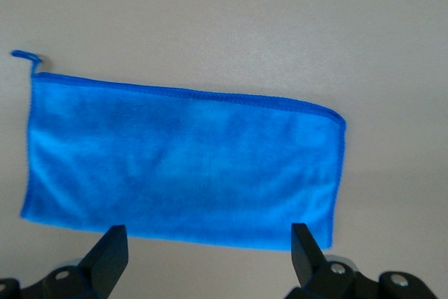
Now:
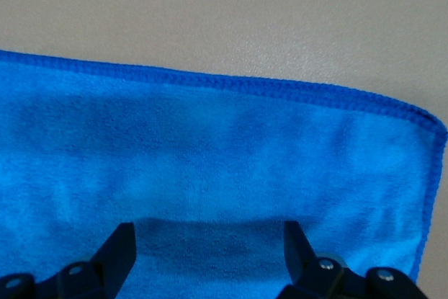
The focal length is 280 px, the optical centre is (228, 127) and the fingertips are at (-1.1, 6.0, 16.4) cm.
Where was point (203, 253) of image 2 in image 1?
[211, 194]
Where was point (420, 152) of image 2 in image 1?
[334, 135]
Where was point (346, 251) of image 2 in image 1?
[292, 191]
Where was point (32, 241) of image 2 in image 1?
[115, 187]
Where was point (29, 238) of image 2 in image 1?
[113, 186]
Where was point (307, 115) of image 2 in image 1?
[268, 115]
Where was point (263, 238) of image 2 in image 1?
[246, 185]
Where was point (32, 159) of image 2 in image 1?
[115, 141]
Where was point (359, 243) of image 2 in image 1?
[299, 187]
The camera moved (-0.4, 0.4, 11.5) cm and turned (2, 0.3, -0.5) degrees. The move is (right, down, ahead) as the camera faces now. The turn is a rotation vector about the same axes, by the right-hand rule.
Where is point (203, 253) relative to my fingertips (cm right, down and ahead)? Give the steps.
Match in image 1: (211, 194)
Lens distortion: small
With the camera's turn undone = (211, 194) rotated by (-2, -0.3, 0.5) degrees = (209, 204)
Parallax in y = 204 − 253 = -49 px
Pixels from centre = 204 − 127 = 77 px
Depth = (focal length × move down − pixels from centre × move ahead) ÷ parallax = (280 × 0.4 − 77 × 11.5) ÷ (-49) = (112 − 885.5) ÷ (-49) = -773.5 ÷ (-49) = 15.8 cm
Right of the camera = (x − centre x) × depth ÷ focal length = (203 − 228) × 15.8 ÷ 280 = -1.4 cm
Down from the camera = (y − centre y) × depth ÷ focal length = (253 − 127) × 15.8 ÷ 280 = 7.1 cm
Offset = (right, down, depth) − fingertips = (-1.4, 7.1, 15.8) − (-1.1, 6.0, 16.4) = (-0.3, 1.1, -0.6) cm
Between the fingers? maybe
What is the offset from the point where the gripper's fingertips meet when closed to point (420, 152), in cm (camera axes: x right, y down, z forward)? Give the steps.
Match in image 1: (334, 135)
Lens distortion: small
With the camera's turn undone = (334, 135) rotated by (-2, -0.3, 0.5) degrees = (332, 146)
Parallax in x = 332 − 420 = -88 px
Pixels from centre = 332 − 228 = 104 px
Depth = (focal length × move right − pixels from centre × move ahead) ÷ parallax = (280 × (-0.4) − 104 × 11.5) ÷ (-88) = (-112 − 1196) ÷ (-88) = -1308 ÷ (-88) = 14.9 cm
Right of the camera ≈ 10.4 cm
Down from the camera ≈ 1.3 cm
Offset = (right, down, depth) − fingertips = (10.4, 1.3, 14.9) − (-1.1, 6.0, 16.4) = (11.5, -4.7, -1.5) cm
Between the fingers? no
